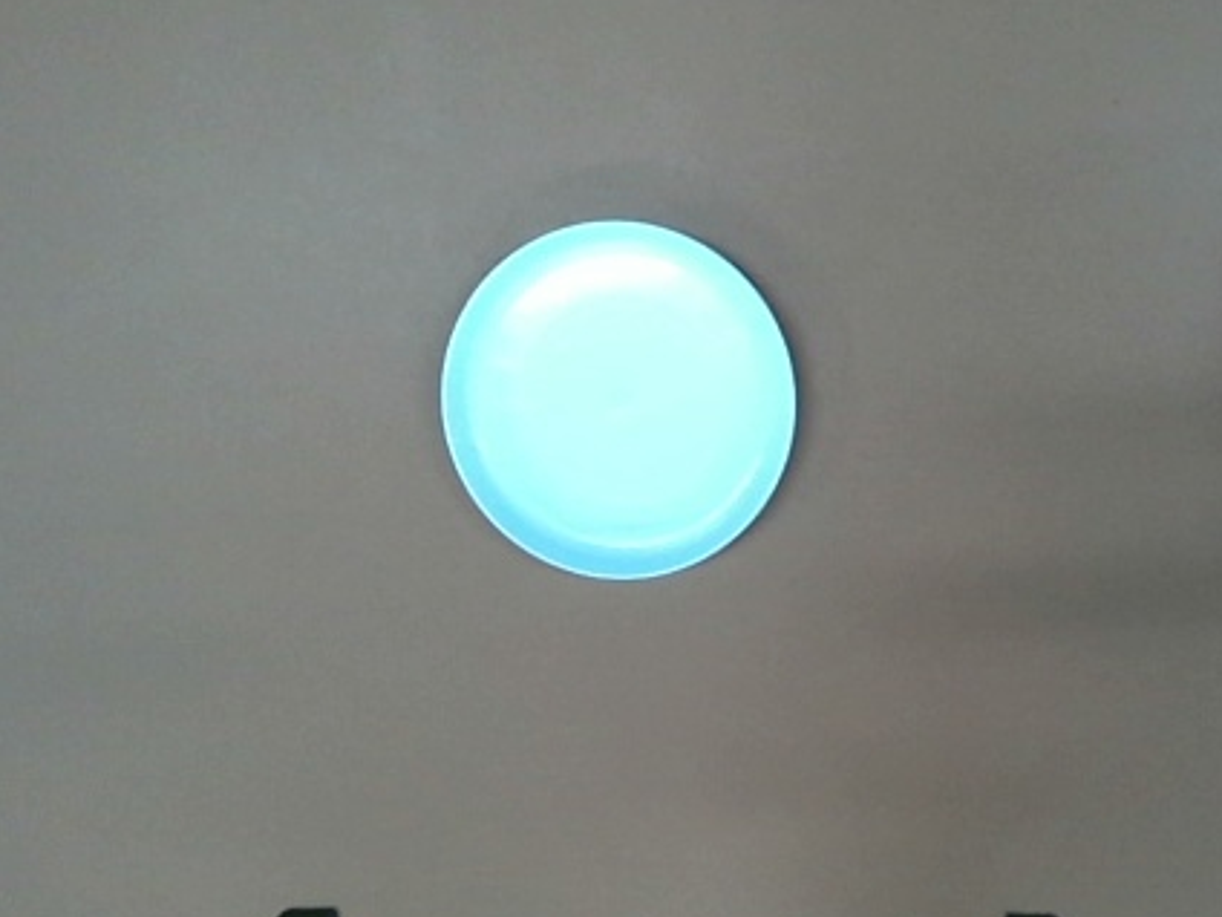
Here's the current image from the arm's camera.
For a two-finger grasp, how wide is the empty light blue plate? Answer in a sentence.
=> The empty light blue plate measures 7.3 inches across.
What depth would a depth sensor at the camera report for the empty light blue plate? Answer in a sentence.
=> Looking through the camera, the empty light blue plate is about 23.2 inches away.
